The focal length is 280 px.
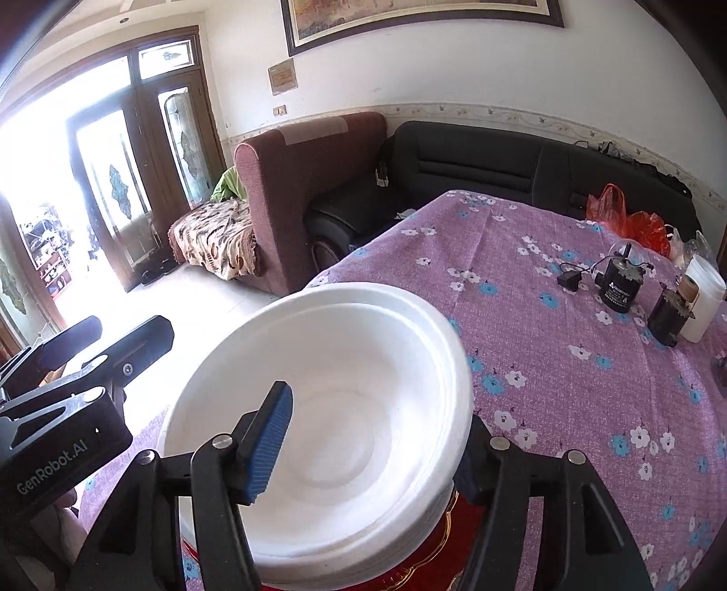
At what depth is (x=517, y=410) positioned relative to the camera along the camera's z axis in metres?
0.199

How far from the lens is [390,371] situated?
147 millimetres

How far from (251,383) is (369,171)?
1.612m

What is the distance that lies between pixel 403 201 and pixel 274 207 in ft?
2.240

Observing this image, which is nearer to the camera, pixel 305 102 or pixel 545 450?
pixel 545 450

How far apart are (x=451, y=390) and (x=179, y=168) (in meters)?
3.260

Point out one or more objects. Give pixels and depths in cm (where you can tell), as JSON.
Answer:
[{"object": "purple flowered table", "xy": [522, 254], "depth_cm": 36.9}, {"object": "small black adapter", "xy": [567, 280], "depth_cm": 29.0}, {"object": "white cup", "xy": [704, 299]}]

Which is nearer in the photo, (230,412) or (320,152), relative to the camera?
(230,412)

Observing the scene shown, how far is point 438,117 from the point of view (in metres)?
1.321

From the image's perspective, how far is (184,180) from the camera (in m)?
2.326

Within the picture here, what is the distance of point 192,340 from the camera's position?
1.463 meters

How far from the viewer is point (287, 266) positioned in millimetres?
1380

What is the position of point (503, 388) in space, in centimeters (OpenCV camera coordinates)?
(12.9, 6.6, 21.8)

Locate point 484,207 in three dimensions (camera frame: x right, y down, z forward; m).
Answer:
(0.260, -0.221, 0.507)

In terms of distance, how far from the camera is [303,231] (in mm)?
1351

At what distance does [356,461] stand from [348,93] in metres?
2.118

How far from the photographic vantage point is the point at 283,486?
127 mm

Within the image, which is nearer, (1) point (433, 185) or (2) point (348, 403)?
(2) point (348, 403)
